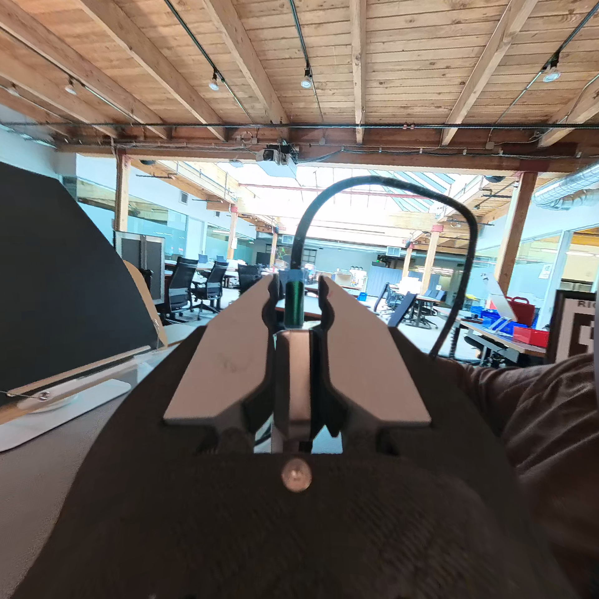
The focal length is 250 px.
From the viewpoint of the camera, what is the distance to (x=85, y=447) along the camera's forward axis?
0.374 m

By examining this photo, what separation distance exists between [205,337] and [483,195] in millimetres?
6363

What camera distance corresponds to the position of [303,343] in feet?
0.330

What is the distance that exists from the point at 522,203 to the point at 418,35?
269.3 cm

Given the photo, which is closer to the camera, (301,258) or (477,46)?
(301,258)

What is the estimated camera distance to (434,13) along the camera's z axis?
2.239 metres

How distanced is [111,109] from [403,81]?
492.5cm

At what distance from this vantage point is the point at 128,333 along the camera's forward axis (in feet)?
1.603

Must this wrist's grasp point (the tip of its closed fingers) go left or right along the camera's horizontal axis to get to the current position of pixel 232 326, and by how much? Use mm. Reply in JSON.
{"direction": "left", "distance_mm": 25}

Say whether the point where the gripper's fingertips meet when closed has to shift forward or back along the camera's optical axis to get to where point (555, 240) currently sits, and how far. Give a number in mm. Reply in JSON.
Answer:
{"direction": "forward", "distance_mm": 4416}

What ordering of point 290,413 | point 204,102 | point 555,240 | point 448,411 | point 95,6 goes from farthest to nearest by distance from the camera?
point 555,240, point 204,102, point 95,6, point 290,413, point 448,411

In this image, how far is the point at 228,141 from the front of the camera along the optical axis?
465.6 centimetres

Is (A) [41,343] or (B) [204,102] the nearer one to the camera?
(A) [41,343]

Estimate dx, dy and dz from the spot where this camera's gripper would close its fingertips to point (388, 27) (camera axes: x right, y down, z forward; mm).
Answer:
(860, -2598, 2265)

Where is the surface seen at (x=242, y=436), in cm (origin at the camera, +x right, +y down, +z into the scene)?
(-1.3, 3.2, 5.9)

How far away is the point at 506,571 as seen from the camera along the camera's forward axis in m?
0.039

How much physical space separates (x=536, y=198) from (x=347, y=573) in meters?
5.594

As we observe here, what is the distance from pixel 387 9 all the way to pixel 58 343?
345.2cm

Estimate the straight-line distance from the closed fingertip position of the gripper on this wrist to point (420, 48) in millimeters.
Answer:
3750

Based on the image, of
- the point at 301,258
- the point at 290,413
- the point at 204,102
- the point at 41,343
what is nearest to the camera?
the point at 290,413

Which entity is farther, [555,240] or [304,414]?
[555,240]

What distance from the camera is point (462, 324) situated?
2695 millimetres

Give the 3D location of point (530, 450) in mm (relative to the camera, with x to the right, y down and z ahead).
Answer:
(279, 181, 303)

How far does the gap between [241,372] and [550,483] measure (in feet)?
1.251

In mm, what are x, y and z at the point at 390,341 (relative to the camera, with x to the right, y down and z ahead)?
(32, 15, 88)

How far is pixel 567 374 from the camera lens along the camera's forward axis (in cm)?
32.9

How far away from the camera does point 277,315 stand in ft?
7.151
